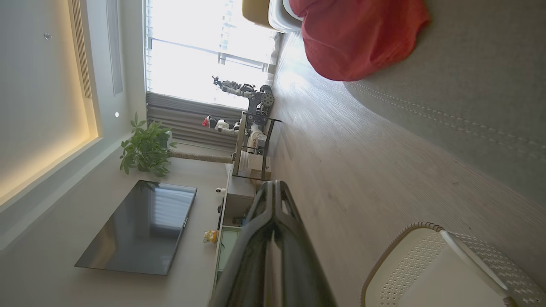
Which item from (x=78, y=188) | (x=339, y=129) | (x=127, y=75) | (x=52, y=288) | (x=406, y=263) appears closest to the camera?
(x=406, y=263)

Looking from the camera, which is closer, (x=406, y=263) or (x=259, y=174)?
(x=406, y=263)

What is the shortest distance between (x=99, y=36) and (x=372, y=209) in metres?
4.010

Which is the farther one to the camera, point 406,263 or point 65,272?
point 65,272

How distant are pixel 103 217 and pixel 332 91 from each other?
9.033 ft

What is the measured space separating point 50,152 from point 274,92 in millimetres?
3102

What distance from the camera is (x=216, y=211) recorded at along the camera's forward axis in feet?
8.702

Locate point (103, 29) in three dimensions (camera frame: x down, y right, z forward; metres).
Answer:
(-1.787, -2.430, 2.972)

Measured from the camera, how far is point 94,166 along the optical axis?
302.3cm

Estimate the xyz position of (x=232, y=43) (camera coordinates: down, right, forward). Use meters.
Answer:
(-1.855, -0.663, 3.590)

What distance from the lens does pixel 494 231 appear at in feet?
1.276

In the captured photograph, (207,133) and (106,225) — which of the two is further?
(207,133)

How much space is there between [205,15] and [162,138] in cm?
214.1

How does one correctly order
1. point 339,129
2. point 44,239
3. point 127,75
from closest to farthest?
point 339,129, point 44,239, point 127,75

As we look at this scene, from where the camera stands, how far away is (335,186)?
1.040 metres

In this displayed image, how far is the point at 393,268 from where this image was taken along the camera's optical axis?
43.5 cm

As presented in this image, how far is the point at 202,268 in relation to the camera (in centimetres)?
199.9

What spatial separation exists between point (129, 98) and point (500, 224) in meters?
4.735

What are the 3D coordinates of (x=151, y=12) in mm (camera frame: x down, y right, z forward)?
(-2281, -1947, 3378)

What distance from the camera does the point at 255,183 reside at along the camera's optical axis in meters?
2.668

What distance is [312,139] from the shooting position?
1446 mm

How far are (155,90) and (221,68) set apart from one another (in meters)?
1.327

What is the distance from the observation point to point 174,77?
3.820 metres
